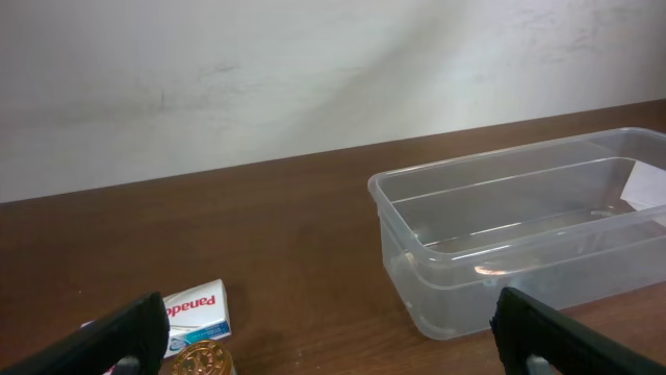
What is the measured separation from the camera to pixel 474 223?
0.37 metres

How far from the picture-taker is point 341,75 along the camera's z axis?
1.903 ft

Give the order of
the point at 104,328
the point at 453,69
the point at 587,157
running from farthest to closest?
the point at 453,69 → the point at 587,157 → the point at 104,328

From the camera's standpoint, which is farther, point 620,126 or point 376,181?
point 620,126

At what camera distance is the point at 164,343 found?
9.5cm

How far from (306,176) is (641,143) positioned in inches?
16.61

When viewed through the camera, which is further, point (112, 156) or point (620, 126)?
point (620, 126)

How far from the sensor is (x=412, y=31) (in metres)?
0.57

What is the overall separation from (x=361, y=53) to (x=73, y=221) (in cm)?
51.8

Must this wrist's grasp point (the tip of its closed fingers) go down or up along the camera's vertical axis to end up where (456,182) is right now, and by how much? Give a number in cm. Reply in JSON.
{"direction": "up", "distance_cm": 3.9}

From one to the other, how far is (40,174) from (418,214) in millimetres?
615

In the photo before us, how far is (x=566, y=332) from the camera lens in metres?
0.07

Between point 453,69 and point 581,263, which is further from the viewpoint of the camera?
point 453,69

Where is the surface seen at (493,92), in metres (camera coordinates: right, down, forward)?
(0.310, -0.186, 0.651)

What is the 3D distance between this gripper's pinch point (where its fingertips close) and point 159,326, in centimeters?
4.7

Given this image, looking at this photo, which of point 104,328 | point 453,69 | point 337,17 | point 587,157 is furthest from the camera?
point 453,69

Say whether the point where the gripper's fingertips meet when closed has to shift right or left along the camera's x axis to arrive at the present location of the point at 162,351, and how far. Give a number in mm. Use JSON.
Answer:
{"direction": "left", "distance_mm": 47}

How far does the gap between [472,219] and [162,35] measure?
1.646 ft

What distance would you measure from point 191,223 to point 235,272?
133 millimetres

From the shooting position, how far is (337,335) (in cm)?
28.8

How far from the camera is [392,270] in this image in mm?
323

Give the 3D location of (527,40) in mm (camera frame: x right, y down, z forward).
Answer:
(356, -273, 616)

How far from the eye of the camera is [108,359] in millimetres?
71

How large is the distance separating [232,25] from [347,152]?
27.9cm

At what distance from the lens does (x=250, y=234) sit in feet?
1.40

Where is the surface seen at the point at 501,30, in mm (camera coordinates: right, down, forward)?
(299, -282, 599)

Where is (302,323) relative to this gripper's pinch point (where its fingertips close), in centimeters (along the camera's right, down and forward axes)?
(-2.7, 8.7, 20.6)
